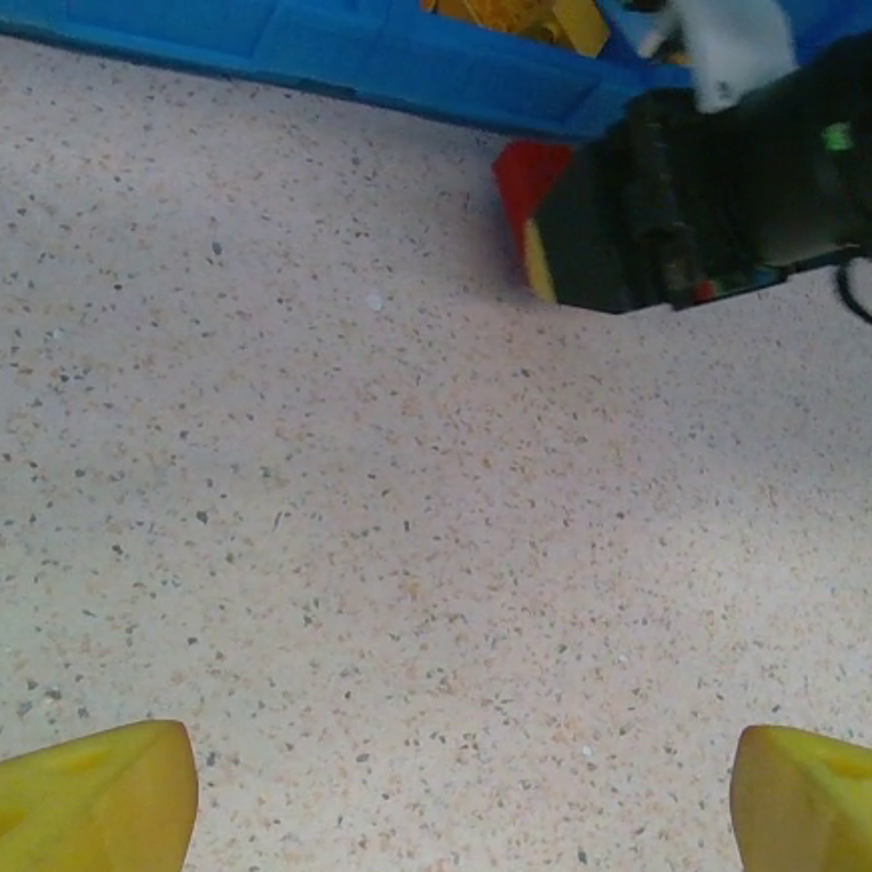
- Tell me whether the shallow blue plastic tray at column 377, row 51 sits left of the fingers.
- yes
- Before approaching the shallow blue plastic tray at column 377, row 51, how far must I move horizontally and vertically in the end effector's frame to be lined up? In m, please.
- left: 0.035 metres and up: 0.084 metres
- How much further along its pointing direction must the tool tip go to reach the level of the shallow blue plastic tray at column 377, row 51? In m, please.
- roughly 0.276 metres
